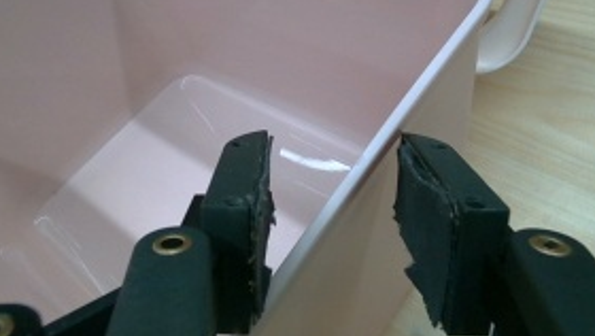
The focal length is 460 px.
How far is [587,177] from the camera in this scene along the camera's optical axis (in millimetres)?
217

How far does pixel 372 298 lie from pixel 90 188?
19.3cm

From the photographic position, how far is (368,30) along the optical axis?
193 mm

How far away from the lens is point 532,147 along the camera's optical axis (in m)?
0.231

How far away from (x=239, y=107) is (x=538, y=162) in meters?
0.169

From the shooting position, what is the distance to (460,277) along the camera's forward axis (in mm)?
73

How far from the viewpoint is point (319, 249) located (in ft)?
0.289

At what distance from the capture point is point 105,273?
24.1cm

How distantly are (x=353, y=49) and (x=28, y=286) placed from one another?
8.03 inches

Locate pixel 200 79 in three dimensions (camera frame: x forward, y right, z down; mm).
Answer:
(303, -64, -59)

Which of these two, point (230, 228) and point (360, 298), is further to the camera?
point (360, 298)

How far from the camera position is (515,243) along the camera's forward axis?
0.068 meters

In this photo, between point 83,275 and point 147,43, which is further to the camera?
point 147,43

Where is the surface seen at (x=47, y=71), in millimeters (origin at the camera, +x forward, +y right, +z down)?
(245, -135, -52)

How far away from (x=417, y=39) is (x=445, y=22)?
17 millimetres

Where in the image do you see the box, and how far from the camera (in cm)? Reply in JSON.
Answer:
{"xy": [166, 13], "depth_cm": 27.0}

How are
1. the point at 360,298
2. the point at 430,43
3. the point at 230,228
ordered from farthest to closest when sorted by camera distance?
1. the point at 430,43
2. the point at 360,298
3. the point at 230,228

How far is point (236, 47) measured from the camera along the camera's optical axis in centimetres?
25.9
